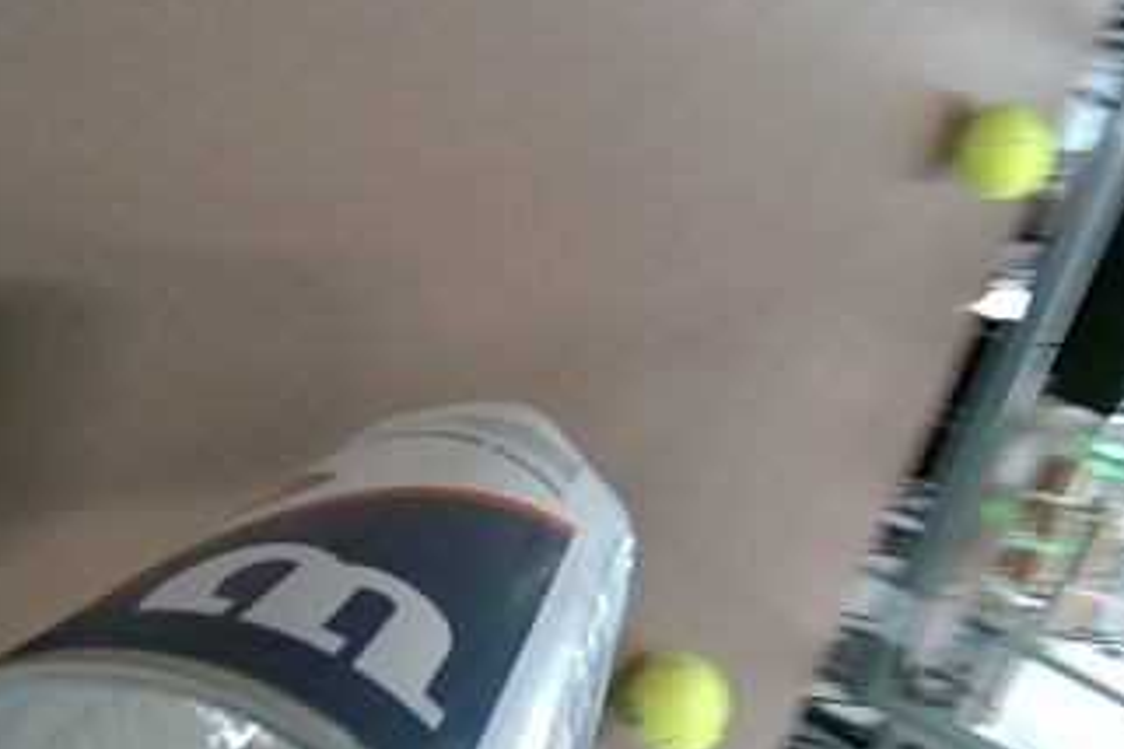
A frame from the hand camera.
Could you tell me whether the tennis ball near column 670, row 698 would fit into a gap 20 cm wide?
Answer:
Yes.
At what distance from the camera does the tennis ball near column 670, row 698 appear?
Answer:
Around 86.2 cm.
Compute the depth of the can near column 302, row 733 in camera coordinates.
Answer:
Around 12.7 cm.
